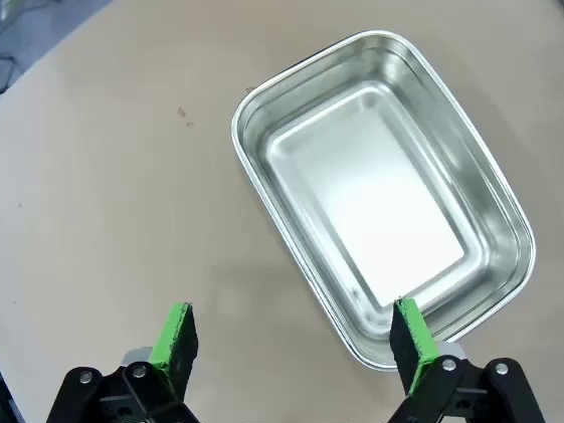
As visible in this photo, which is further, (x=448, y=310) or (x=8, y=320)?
(x=8, y=320)

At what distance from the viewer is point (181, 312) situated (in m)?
0.125

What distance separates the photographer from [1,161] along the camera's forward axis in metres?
0.300

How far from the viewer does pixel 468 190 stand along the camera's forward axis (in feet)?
0.754

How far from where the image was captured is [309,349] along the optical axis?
0.242 meters

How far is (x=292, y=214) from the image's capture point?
24.8cm

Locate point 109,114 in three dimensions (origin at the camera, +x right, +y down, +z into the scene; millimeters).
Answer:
(-150, -84, 284)

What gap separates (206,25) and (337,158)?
0.533 ft

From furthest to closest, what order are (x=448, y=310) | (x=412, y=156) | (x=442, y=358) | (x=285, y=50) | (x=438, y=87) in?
(x=285, y=50) → (x=412, y=156) → (x=448, y=310) → (x=438, y=87) → (x=442, y=358)

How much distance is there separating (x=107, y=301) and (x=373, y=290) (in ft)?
0.676

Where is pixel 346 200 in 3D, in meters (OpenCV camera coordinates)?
(0.044, -0.008, 0.247)

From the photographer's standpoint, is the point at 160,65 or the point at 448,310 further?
the point at 160,65

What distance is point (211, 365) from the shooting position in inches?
9.82

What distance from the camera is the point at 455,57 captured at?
24.8 centimetres

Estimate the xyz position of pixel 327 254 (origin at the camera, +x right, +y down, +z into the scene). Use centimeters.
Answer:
(3.1, 2.9, 24.4)

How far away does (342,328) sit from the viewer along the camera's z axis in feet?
0.627

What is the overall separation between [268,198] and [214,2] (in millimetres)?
199

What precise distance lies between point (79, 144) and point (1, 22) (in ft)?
7.312

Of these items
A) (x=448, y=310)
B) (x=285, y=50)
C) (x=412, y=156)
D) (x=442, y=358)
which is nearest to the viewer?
(x=442, y=358)

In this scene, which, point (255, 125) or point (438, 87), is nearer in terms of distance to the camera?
point (438, 87)

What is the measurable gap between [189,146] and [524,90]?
273 mm

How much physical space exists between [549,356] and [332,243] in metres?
0.201

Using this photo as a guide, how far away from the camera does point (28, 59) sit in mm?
1413
